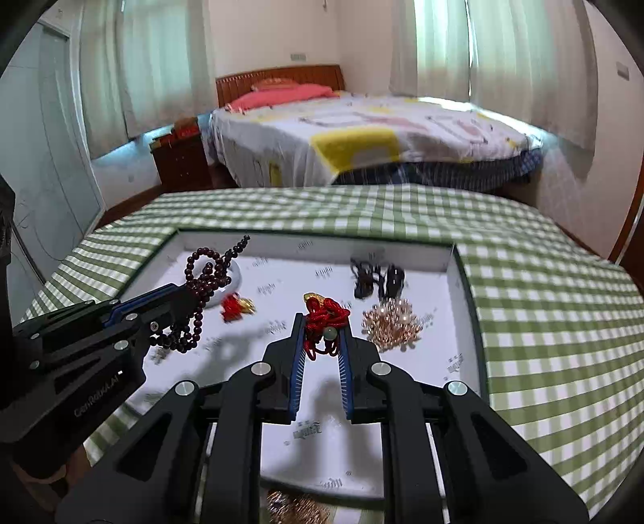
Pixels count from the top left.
Question: Compute the depth of the point at (210,326) in camera coordinates. Answer in mm.
Answer: Estimated at 205 mm.

Question: Work out whether the point at (316,194) or the point at (400,297) is the more distant one.
Answer: The point at (316,194), it's more distant.

Question: Is the point at (152,381) at a shallower depth than the point at (403,100)?
Answer: yes

Question: Give the 3D distance separating the point at (316,194) and the point at (400,297). Answer in mm.
Answer: Straight line: 263 mm.

